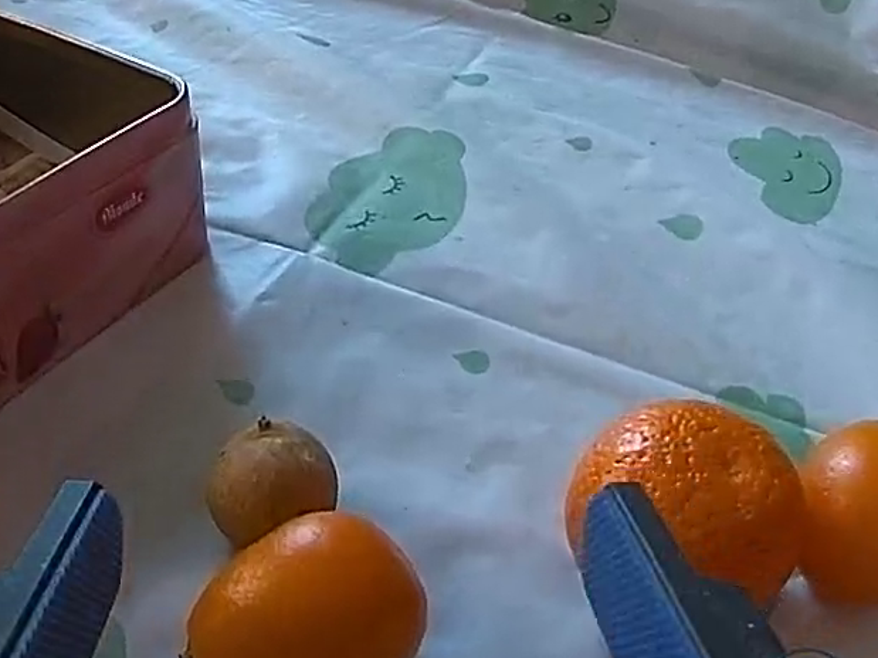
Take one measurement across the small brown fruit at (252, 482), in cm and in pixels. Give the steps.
Physical size ≈ 2.5 cm
Edge pixels: (205, 504), (327, 450)
Apparent size = √((327 - 205)² + (504 - 450)²) = 133 px
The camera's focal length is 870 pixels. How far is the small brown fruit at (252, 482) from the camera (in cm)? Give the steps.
Distance from the camera = focal length × physical size / apparent size = 870 × 2.5 / 133 = 16.4 cm
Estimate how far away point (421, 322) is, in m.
0.22
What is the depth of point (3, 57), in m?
0.27
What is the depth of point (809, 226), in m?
0.26
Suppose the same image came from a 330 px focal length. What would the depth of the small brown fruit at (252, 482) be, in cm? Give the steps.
Distance from the camera = focal length × physical size / apparent size = 330 × 2.5 / 133 = 6.2 cm
